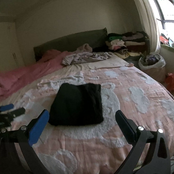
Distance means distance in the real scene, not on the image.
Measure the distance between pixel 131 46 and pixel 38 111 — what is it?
1843 millimetres

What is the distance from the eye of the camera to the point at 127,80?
1.524 feet

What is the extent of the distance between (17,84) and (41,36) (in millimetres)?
1990

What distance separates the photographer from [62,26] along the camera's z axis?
1804 mm

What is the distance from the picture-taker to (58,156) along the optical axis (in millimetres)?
166

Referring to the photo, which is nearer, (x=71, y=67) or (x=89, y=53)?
(x=71, y=67)

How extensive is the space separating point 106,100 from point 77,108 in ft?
0.46

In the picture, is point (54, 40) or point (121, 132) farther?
point (54, 40)

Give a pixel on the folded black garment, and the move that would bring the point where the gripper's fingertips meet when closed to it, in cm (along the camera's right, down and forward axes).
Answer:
[77, 104], offset (-2.5, 2.3, 14.9)

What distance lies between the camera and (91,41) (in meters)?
1.84

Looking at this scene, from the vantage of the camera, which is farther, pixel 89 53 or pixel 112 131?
pixel 89 53

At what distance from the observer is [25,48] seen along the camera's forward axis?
199.4 centimetres

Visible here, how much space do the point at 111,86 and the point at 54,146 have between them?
1.277 ft

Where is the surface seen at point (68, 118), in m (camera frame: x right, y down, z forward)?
(-0.058, 0.100, 0.242)

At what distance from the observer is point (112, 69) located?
26.73 inches

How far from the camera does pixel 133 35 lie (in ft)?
4.44

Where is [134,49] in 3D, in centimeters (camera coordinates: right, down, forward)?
(100.7, -77.6, 139.0)

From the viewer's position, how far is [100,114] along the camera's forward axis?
24.5 cm
